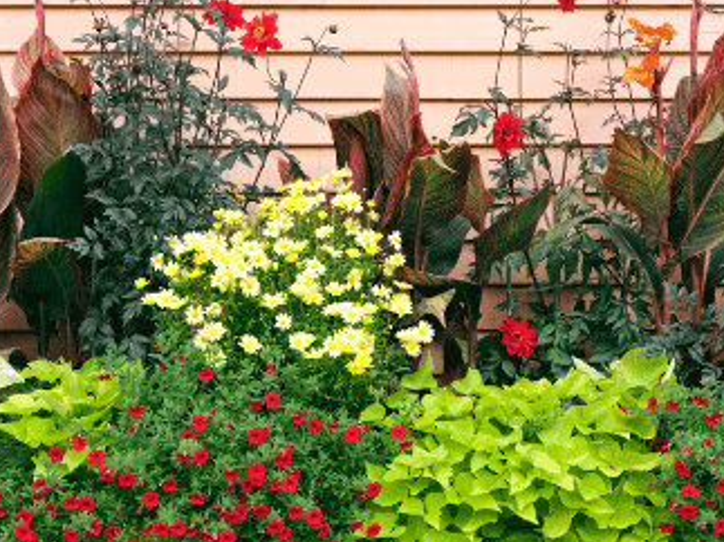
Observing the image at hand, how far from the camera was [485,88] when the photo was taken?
342 cm

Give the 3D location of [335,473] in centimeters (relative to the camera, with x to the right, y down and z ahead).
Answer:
(-6, 44, 241)

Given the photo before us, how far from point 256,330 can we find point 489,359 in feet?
2.51

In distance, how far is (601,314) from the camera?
9.97 feet

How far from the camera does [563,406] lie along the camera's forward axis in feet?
8.75

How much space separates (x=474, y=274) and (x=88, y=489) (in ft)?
4.09

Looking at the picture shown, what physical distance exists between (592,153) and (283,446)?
142 centimetres

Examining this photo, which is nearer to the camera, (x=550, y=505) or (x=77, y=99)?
(x=550, y=505)

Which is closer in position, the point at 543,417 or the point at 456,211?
the point at 543,417

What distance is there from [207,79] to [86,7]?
41 cm

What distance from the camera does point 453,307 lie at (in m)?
3.24

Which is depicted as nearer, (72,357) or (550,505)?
(550,505)

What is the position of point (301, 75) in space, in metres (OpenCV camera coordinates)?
(-0.18, -0.59, 3.41)

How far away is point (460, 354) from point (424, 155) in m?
0.59

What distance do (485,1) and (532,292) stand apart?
2.96 ft

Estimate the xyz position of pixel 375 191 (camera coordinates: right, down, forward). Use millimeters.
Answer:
(37, -220, 3136)

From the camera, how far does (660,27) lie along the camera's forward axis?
3115 mm

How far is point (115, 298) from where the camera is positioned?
115 inches

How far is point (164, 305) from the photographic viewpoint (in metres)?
2.66

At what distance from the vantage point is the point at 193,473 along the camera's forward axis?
2.36 m

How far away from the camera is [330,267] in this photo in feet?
8.99
